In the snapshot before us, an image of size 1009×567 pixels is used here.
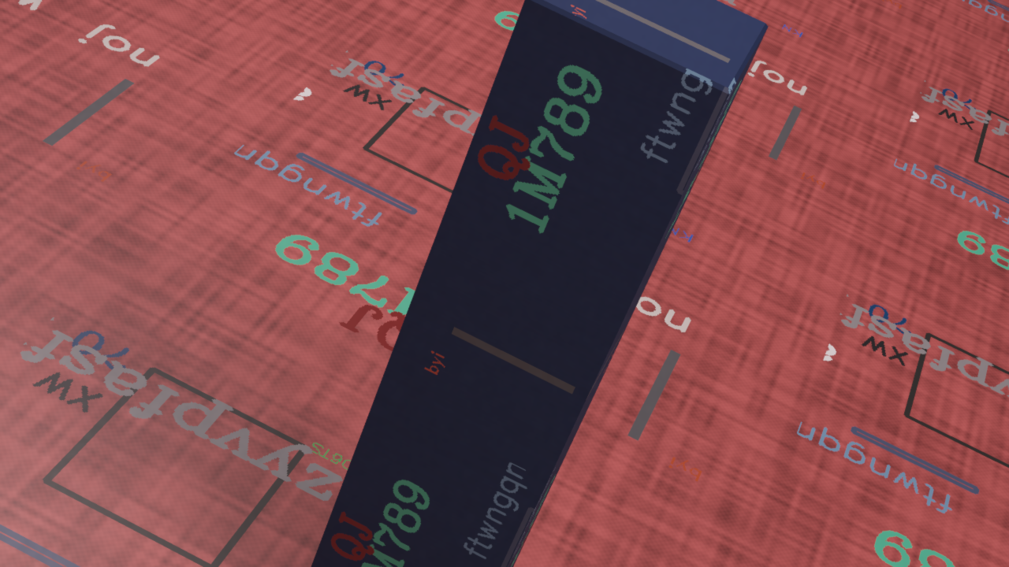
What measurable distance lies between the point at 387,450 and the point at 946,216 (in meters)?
0.40

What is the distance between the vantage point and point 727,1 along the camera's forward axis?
0.85 m

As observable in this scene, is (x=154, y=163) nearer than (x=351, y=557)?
No

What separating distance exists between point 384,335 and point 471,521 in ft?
0.51

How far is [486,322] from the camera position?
391 mm

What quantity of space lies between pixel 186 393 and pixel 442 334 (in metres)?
0.14

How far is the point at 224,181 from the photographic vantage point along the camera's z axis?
1.987 feet

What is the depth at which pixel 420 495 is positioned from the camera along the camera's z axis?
1.383 ft

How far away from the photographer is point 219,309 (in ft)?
1.81

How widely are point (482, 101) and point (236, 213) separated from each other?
0.473ft

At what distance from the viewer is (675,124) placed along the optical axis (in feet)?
1.16

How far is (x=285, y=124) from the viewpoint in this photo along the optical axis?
64.6cm

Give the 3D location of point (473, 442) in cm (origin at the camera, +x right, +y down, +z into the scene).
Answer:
(-0.7, 3.6, 40.9)

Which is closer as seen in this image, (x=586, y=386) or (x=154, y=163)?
(x=586, y=386)

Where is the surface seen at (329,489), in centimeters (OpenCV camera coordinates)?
(-5.0, 5.8, 50.6)

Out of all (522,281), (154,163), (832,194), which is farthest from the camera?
(832,194)

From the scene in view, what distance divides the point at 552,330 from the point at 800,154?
391mm

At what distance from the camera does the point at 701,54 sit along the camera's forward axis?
1.163 feet

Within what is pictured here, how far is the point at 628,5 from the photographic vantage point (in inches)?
14.22

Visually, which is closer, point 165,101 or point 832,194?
point 165,101

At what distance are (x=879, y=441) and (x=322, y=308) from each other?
0.20 m

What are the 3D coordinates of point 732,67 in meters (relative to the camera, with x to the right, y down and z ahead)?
(0.045, -0.043, 0.354)

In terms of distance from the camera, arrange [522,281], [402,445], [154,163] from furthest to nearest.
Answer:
[154,163] > [402,445] > [522,281]
